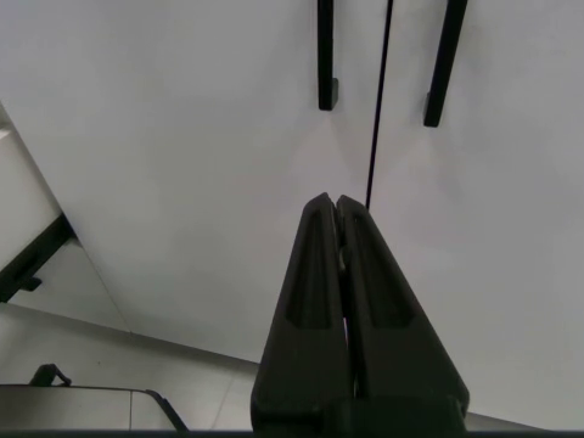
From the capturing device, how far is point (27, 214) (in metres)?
0.505

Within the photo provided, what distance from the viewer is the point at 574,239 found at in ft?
1.089

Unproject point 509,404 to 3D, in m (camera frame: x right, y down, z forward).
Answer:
(0.298, 0.255, 0.530)

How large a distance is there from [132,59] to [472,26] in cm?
26.7

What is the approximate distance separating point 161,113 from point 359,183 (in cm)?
19.3

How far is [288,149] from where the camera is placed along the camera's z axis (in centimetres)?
35.5

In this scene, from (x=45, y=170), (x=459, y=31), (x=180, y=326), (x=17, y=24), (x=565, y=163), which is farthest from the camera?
(x=180, y=326)

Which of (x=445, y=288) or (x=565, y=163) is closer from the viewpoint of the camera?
(x=565, y=163)

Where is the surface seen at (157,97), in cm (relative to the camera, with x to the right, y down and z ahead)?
(-12.0, -10.8, 36.1)

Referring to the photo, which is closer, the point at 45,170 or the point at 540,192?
the point at 540,192

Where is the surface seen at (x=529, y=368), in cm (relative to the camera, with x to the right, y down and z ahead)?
(28.7, 18.0, 46.4)

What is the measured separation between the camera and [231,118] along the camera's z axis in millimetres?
351

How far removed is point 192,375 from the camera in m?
0.752

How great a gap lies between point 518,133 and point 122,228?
0.449 meters

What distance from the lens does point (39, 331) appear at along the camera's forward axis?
0.844 meters

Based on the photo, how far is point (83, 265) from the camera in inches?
23.83

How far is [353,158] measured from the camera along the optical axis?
34.2 cm

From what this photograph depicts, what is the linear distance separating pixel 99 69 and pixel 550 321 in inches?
19.91

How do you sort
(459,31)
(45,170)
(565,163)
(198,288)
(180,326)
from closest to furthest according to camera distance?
(459,31)
(565,163)
(45,170)
(198,288)
(180,326)

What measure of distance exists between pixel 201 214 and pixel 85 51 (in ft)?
0.616

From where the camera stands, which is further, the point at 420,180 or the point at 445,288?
the point at 445,288

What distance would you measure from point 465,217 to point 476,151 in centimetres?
6.8

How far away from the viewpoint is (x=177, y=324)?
0.639 m
